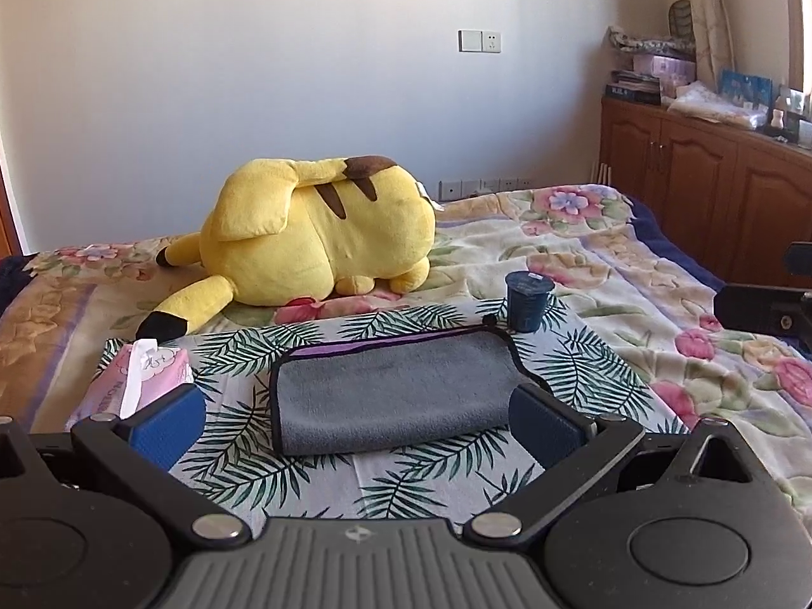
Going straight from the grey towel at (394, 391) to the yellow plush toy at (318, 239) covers 30.7cm.
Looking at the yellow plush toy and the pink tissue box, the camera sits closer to the pink tissue box.
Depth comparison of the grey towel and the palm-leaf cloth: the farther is the grey towel.
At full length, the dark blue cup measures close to 8.4cm.
